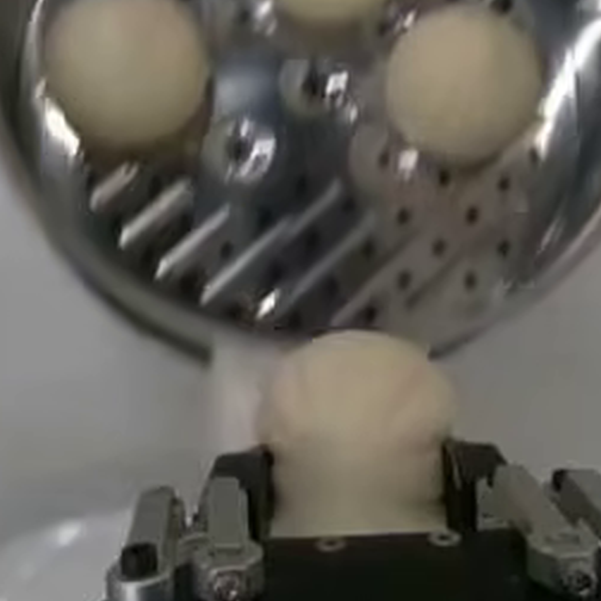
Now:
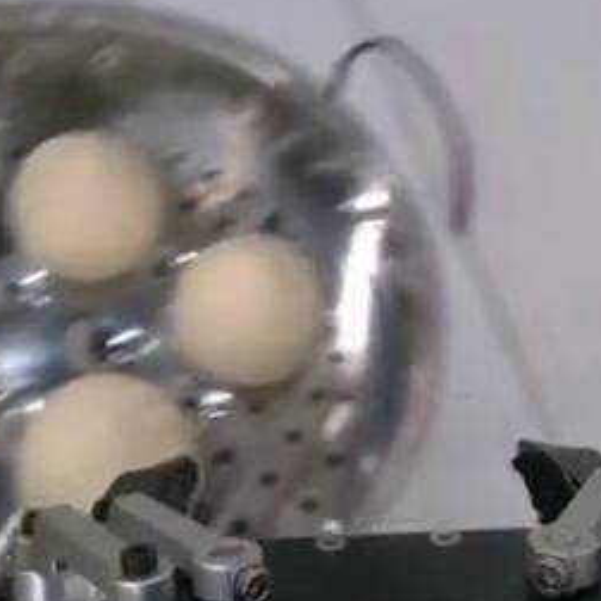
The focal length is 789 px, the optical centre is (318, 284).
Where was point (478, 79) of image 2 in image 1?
out of view
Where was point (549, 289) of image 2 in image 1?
out of view
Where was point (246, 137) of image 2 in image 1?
out of view
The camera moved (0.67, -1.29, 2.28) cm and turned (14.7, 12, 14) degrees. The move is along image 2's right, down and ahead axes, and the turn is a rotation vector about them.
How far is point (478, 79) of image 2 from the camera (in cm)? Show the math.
Same point in image 1: out of view, so can't triangulate
Depth by eye ≈ 59.9 cm
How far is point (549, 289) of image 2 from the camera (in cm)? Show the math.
Same point in image 1: out of view, so can't triangulate
Depth by eye ≈ 56.0 cm
